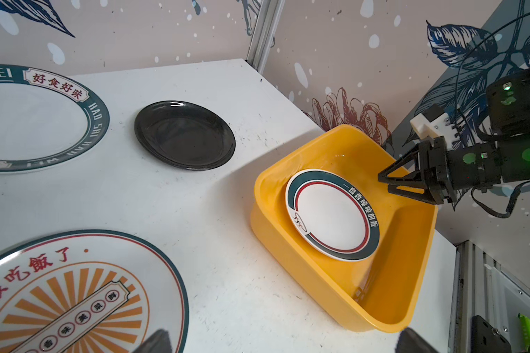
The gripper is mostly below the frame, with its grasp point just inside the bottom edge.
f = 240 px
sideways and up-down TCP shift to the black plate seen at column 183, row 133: Left 6.3 inches / up 0.4 inches
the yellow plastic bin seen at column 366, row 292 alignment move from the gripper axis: Right 5.2 inches / down 7.4 inches
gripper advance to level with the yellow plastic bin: 8.1 inches
